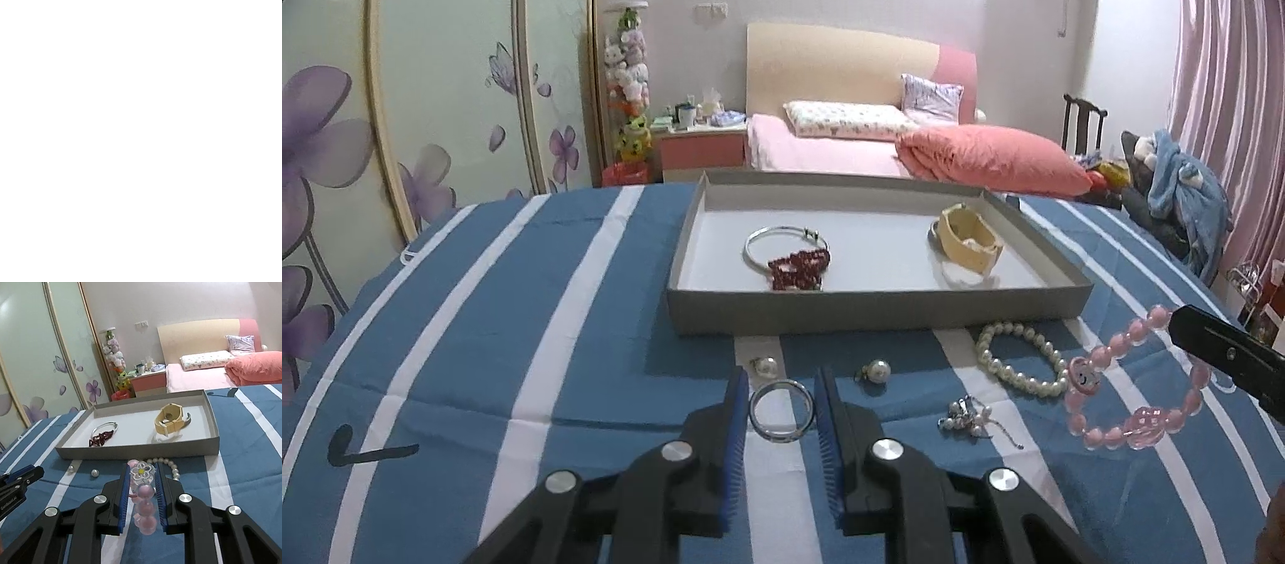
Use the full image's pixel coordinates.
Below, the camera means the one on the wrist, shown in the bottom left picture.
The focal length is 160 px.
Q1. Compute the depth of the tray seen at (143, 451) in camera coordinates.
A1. 0.9 ft.

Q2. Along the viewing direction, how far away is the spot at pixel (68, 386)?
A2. 4.9 ft.

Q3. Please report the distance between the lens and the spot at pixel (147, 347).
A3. 6.9 ft.

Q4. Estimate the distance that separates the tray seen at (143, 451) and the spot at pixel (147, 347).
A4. 7.1 ft.

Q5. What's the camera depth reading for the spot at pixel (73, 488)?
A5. 0.8 ft.

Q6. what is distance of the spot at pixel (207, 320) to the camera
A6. 5.7 ft.

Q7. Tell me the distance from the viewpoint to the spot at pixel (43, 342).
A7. 3.8 ft.

